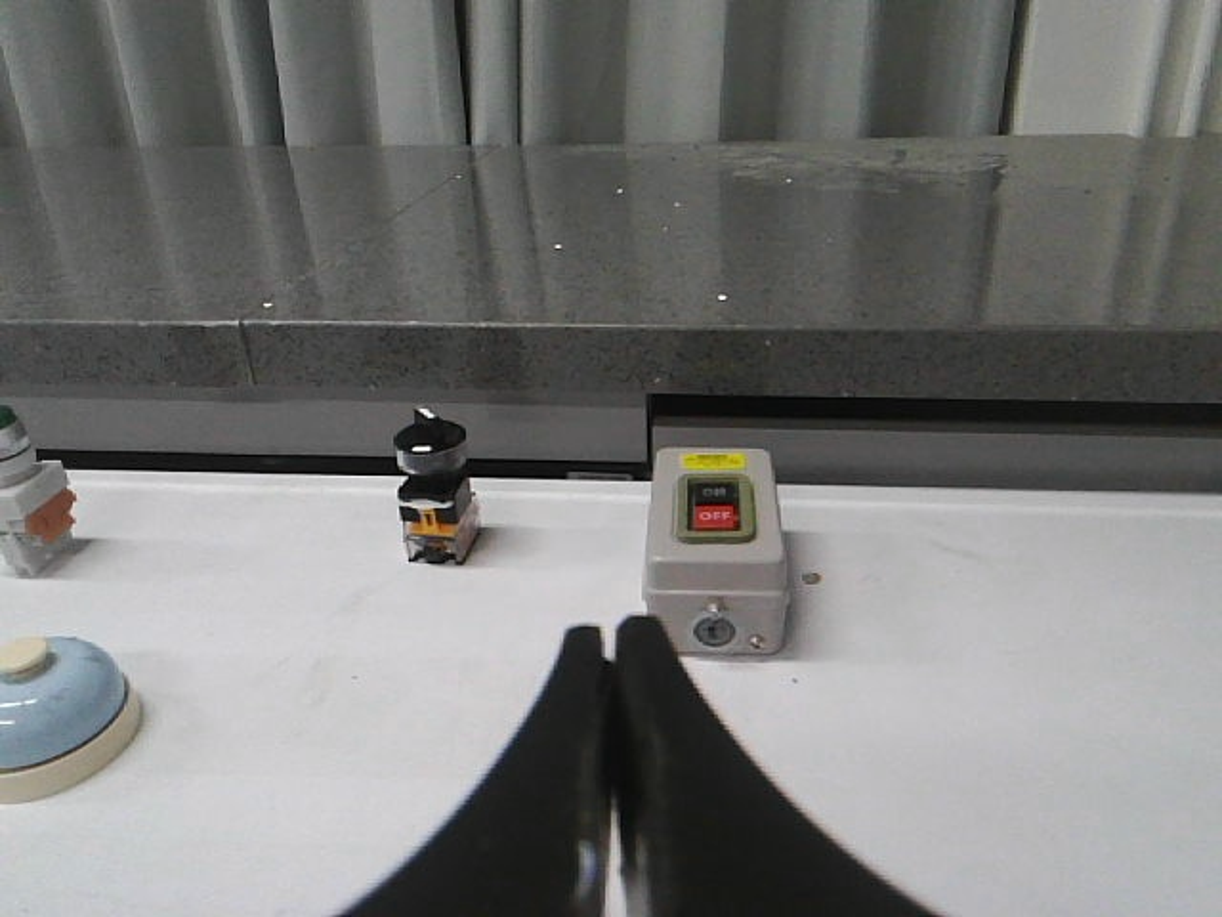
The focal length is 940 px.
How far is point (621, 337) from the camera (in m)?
0.492
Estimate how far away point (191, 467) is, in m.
0.577
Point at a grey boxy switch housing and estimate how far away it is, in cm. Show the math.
Position in the image: (715, 545)
Edge pixels: (646, 551), (783, 551)
Size in pixels = 783 - 646 = 137 px
Actual size ≈ 5.5 cm
Depth = focal length * actual size / size in pixels = 940 * 5.5 / 137 = 37.7 cm
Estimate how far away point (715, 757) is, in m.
0.081
